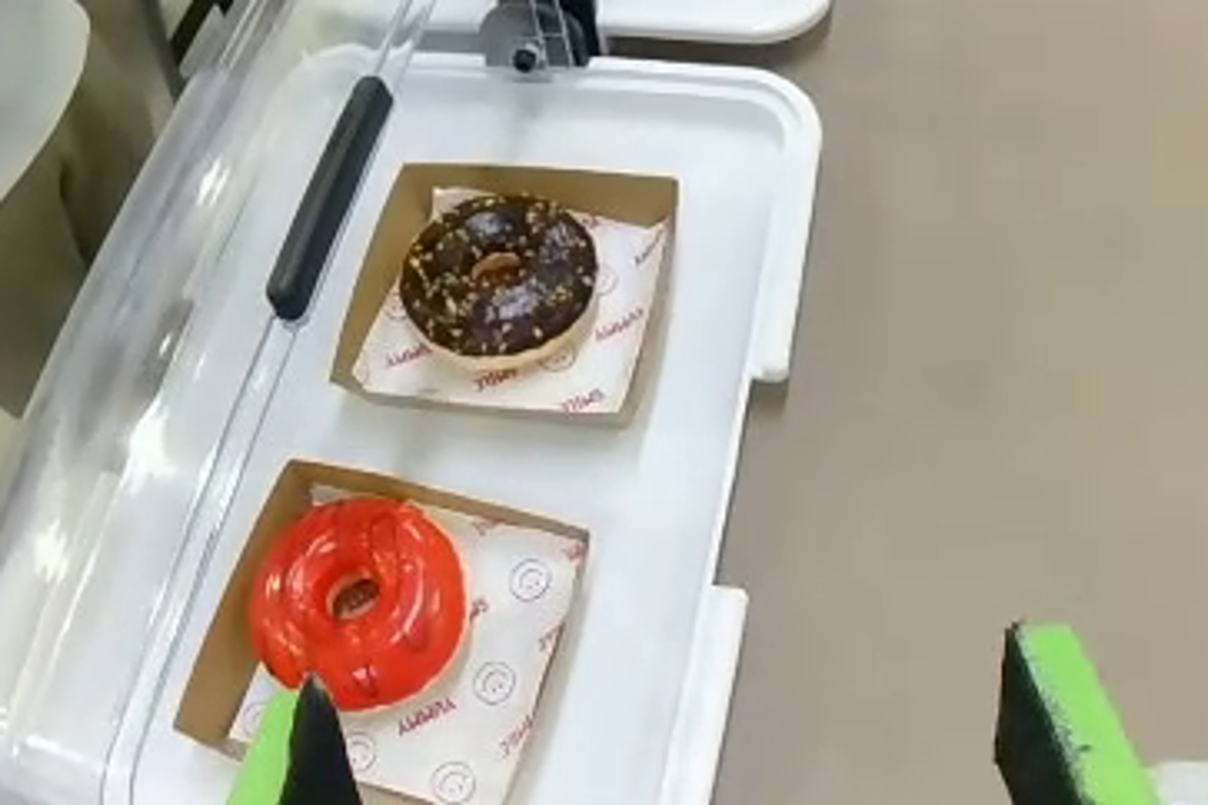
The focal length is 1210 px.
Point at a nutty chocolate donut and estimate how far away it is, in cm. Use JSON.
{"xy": [494, 281], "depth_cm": 55.0}
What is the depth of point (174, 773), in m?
0.460
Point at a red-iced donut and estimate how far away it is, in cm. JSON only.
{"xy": [354, 603], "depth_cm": 48.1}
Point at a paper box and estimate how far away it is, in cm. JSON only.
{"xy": [600, 387], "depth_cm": 54.8}
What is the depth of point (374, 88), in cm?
39.8
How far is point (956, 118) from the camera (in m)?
0.610
